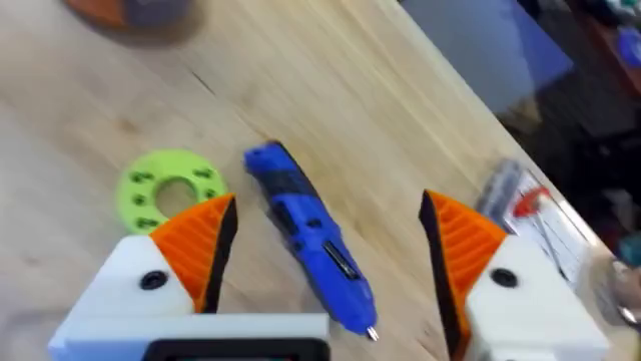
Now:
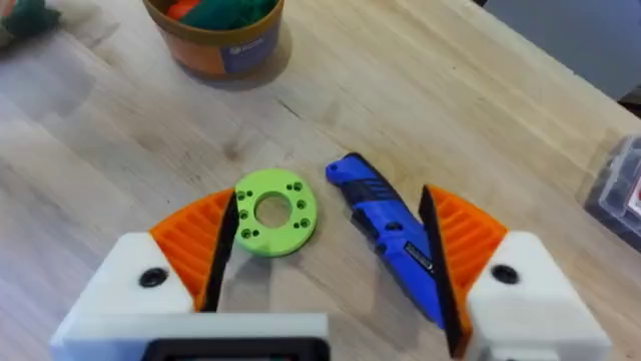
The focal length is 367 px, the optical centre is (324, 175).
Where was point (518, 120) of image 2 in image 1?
[426, 129]
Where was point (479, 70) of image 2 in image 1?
[398, 75]
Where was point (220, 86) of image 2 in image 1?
[119, 41]
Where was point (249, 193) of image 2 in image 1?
[149, 175]
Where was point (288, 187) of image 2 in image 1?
[196, 172]
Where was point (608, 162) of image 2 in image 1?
[491, 180]
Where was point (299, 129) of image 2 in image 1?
[213, 108]
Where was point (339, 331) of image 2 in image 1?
hidden
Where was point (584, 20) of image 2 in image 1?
[475, 42]
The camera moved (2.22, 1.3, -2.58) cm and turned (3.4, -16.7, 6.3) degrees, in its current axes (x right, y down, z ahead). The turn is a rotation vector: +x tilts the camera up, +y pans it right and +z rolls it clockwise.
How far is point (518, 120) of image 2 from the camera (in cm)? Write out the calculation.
Match in image 1: (426, 129)
Lens distortion: small
Corrected for the turn = (426, 129) rotated by (-3.4, 16.7, -6.3) degrees = (548, 128)
Shift in x = 548 - 518 = 30 px
Pixels from centre = 548 - 324 = 224 px
Depth = (focal length × move right - pixels from centre × move ahead) / shift = (367 × 2.22 - 224 × (-2.58)) / 30 = (814.74 - (-577.92)) / 30 = 1392.66 / 30 = 46.4 cm
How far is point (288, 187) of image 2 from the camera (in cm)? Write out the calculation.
Match in image 1: (196, 172)
Lens distortion: small
Corrected for the turn = (196, 172) rotated by (-3.4, 16.7, -6.3) degrees = (309, 201)
Shift in x = 309 - 288 = 21 px
Pixels from centre = 309 - 324 = -15 px
Depth = (focal length × move right - pixels from centre × move ahead) / shift = (367 × 2.22 - (-15) × (-2.58)) / 21 = (814.74 - 38.7) / 21 = 776.04 / 21 = 37.0 cm
